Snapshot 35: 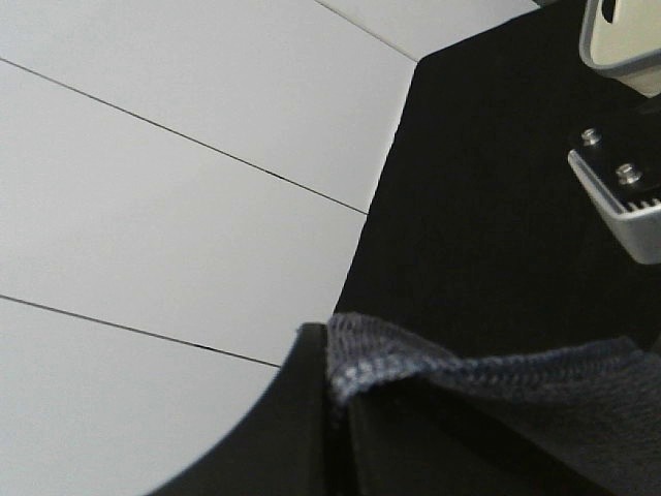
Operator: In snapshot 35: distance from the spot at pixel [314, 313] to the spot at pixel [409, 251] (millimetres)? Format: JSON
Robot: {"result_mm": 331}
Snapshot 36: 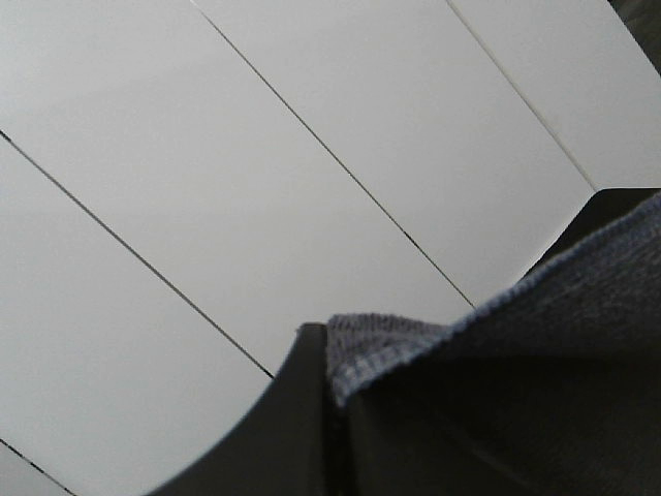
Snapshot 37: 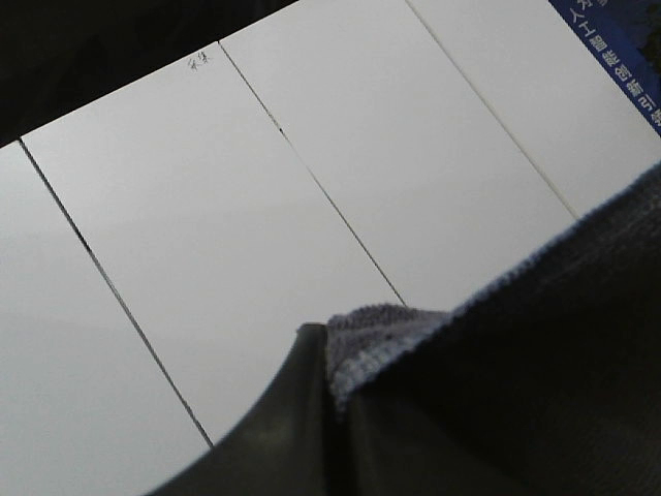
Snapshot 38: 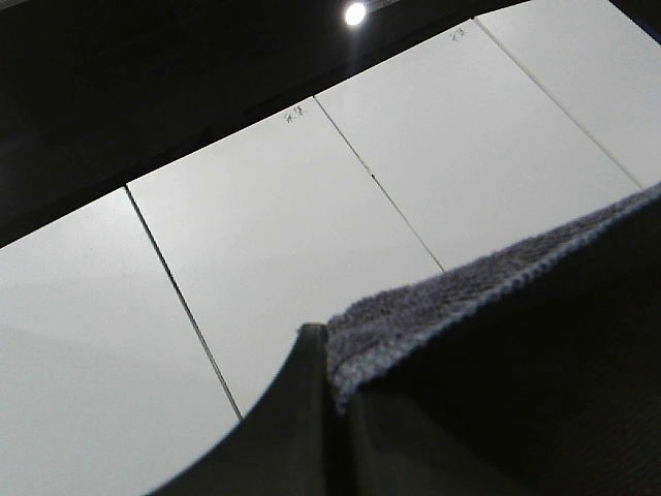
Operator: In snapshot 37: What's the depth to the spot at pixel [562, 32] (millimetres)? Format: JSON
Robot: {"result_mm": 1178}
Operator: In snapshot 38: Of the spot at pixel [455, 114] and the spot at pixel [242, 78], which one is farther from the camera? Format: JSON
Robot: {"result": "spot at pixel [242, 78]"}
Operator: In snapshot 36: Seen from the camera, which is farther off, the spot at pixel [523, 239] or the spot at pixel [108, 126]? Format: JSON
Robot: {"result": "spot at pixel [523, 239]"}
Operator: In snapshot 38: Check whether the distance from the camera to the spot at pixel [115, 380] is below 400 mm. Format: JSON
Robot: {"result": false}
